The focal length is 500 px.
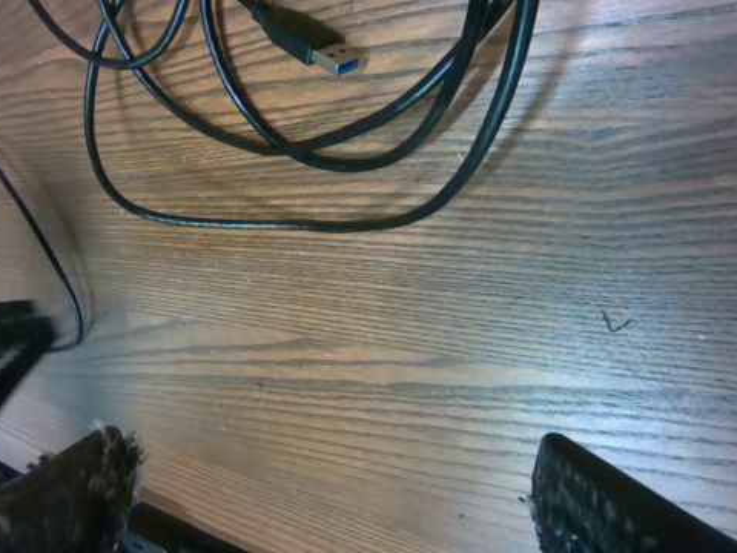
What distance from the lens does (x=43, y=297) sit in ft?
1.253

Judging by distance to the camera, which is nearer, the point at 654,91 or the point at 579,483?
the point at 579,483

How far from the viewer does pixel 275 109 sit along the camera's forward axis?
0.698 ft

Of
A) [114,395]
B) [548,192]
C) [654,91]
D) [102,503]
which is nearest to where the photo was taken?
[102,503]

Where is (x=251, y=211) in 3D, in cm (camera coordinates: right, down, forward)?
(-5.8, -3.2, 24.2)

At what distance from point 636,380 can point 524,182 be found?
8.3cm

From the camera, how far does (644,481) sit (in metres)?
0.199

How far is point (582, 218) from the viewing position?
0.564 ft

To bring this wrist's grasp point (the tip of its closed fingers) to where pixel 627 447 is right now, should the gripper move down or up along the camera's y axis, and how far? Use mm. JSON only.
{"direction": "down", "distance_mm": 32}

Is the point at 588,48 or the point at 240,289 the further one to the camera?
the point at 240,289

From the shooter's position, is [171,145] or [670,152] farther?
[171,145]

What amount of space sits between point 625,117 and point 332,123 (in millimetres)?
106

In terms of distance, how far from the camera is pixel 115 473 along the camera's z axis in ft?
0.265

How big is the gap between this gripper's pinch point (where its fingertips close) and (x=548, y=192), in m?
0.122

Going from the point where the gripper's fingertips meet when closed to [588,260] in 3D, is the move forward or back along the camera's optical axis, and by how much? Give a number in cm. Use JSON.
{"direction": "forward", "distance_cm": 8.2}

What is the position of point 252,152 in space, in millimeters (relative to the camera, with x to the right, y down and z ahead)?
(-53, -56, 223)

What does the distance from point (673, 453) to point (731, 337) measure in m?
0.052

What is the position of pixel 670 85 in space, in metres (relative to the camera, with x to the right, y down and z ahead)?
(0.087, -0.055, 0.147)

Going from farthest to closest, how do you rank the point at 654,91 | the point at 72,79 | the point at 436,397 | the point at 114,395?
the point at 114,395, the point at 72,79, the point at 436,397, the point at 654,91

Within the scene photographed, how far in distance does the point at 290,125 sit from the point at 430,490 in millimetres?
192

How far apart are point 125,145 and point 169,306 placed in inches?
3.92

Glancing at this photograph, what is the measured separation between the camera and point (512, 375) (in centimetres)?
20.8

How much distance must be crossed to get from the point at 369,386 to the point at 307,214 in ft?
0.298

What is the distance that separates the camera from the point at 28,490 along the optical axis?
65 mm

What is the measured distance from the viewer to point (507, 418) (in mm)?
218

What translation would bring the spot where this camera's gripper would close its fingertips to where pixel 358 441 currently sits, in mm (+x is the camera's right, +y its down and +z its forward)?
(0, 55, 175)

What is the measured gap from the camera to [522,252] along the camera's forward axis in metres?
0.186
